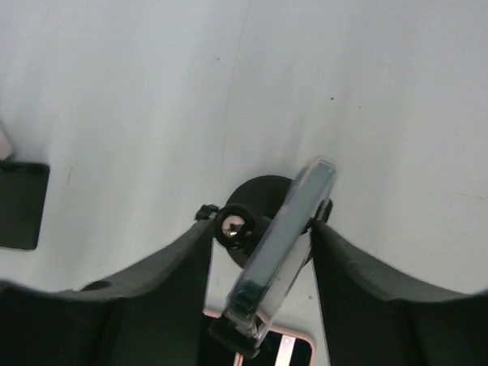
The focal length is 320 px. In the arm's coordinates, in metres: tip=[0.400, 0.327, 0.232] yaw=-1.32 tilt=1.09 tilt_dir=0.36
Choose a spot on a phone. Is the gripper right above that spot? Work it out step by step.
Phone: pixel (284, 362)
Spot straight below the gripper: (300, 241)
Gap right in the image ≈ -0.020 m
Gap up in the image ≈ -0.126 m
Image right, in the arm's axes = (cos(yaw), sin(yaw)) = (cos(-1.32), sin(-1.32)) = (0.248, -0.969)
Image up, in the arm's axes = (-sin(yaw), cos(yaw)) = (0.969, 0.248)
Move = gap right · image right + gap up · image up = -0.020 · (0.248, -0.969) + (-0.126) · (0.969, 0.248) = (-0.127, -0.012) m
New position = tip + move = (0.400, 0.327) + (-0.127, -0.012) = (0.273, 0.315) m
Distance to move = √((-0.127)² + (-0.012)²) = 0.128 m
Lined up (within 0.02 m)? 0.128 ≥ 0.02, so no
